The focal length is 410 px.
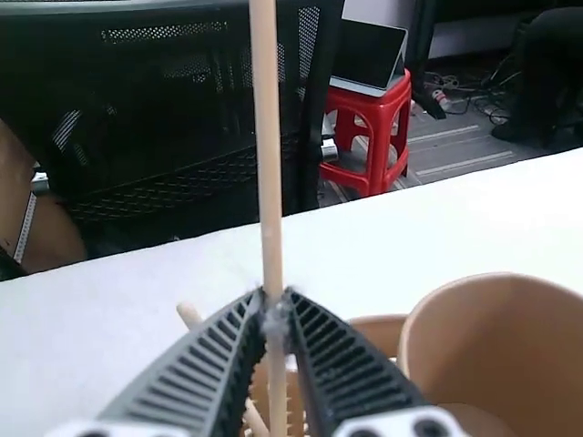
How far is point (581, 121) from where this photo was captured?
1.66 metres

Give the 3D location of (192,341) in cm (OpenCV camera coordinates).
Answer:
(-2.4, 2.9, 9.9)

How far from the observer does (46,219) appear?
1148 millimetres

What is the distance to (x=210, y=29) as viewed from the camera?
1.437 ft

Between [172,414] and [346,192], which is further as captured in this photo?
[346,192]

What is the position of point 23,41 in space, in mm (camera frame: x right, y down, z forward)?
(-266, -176, 406)

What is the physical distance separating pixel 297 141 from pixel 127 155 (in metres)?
0.26

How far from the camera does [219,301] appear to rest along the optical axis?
35.7cm

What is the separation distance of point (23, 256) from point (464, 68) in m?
2.21

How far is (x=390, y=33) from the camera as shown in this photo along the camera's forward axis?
1.27 meters

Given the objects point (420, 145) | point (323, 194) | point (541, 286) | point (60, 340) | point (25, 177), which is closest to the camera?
point (541, 286)

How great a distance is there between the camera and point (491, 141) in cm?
180.1

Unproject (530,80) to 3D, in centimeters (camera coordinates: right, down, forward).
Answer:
(94.2, -54.8, 163.0)

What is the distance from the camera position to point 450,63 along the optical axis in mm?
2206

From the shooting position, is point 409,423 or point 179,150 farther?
point 179,150

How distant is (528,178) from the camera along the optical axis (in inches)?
18.35

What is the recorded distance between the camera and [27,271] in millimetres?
1014

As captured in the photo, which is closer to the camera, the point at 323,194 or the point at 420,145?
the point at 323,194

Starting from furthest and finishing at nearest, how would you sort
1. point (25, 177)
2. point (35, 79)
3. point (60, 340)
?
point (25, 177) > point (35, 79) > point (60, 340)

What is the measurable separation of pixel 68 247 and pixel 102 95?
876 millimetres

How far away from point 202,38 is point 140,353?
0.33 m

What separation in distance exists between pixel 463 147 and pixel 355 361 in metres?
1.86

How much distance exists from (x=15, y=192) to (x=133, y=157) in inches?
27.45
